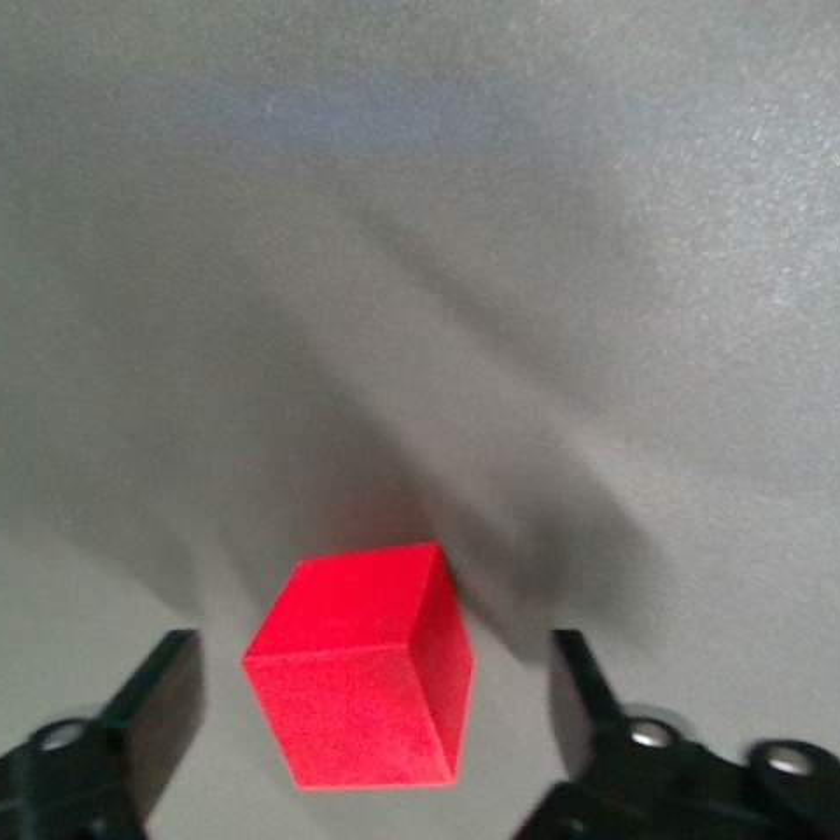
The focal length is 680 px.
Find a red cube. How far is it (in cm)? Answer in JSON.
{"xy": [361, 669], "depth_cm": 12.6}
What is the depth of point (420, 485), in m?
0.150
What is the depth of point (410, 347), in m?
0.139
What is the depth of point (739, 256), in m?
0.121
